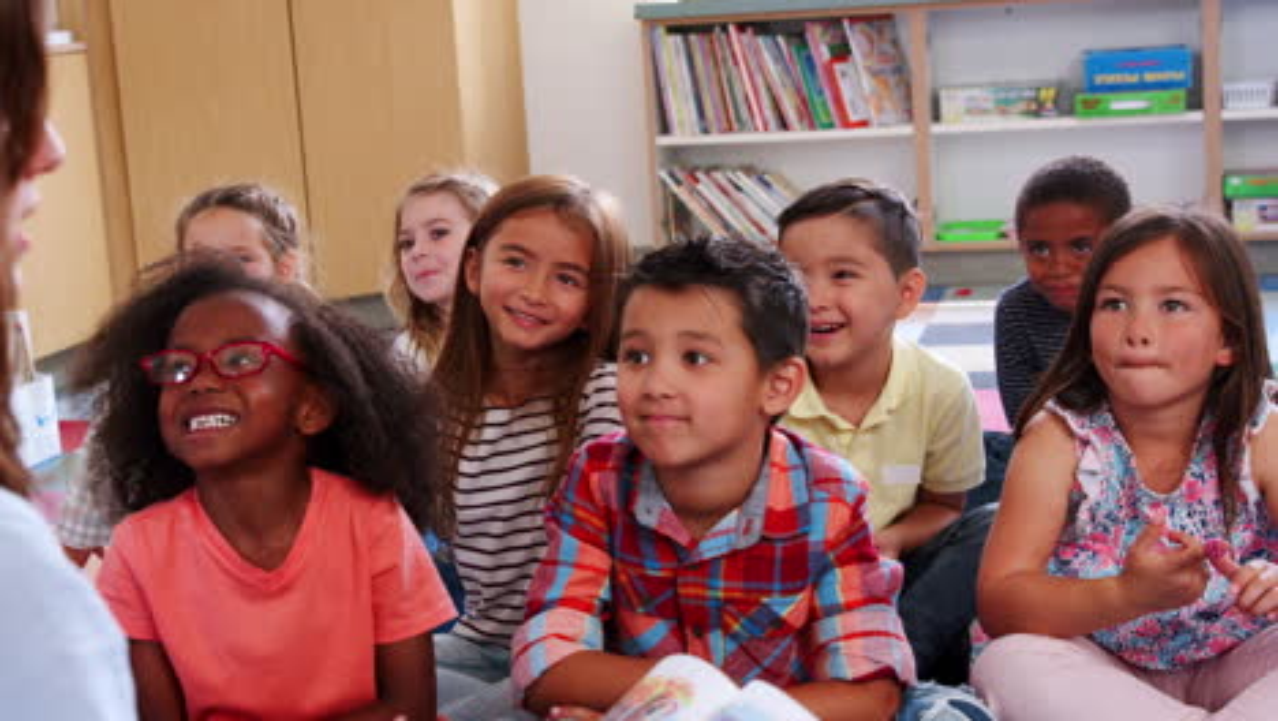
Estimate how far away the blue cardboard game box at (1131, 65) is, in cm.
440.6
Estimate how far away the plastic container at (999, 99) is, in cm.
452.0
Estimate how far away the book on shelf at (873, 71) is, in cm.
455.5
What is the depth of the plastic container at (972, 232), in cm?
459.0
